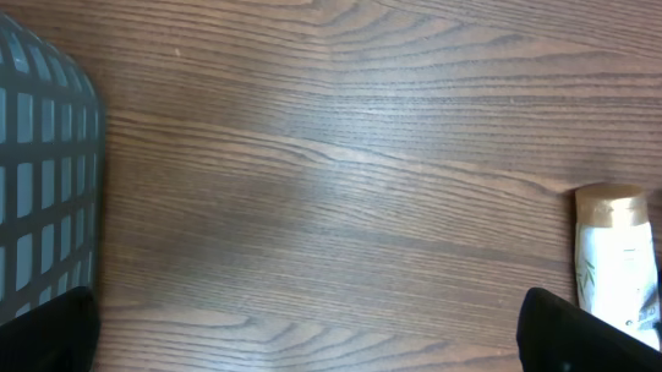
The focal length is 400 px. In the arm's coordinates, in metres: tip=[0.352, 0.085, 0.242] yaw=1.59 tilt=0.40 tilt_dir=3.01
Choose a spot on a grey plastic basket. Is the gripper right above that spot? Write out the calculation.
Grey plastic basket: at (9, 125)
Spot straight below the gripper: (282, 192)
Offset right in the image ≈ -0.127 m
Offset up in the image ≈ 0.048 m
Image right, in the arm's axes = (cos(yaw), sin(yaw)) = (cos(1.59), sin(1.59)) = (-0.019, 1.000)
Image up, in the arm's axes = (-sin(yaw), cos(yaw)) = (-1.000, -0.019)
Move = offset right · image right + offset up · image up = -0.127 · (-0.019, 1.000) + 0.048 · (-1.000, -0.019) = (-0.046, -0.128) m
Goal = tip + move = (0.352, 0.085) + (-0.046, -0.128) = (0.306, -0.043) m
Length of the move = √((-0.046)² + (-0.128)²) = 0.136 m
Lined up (within 0.02 m)? 0.136 ≥ 0.02, so no
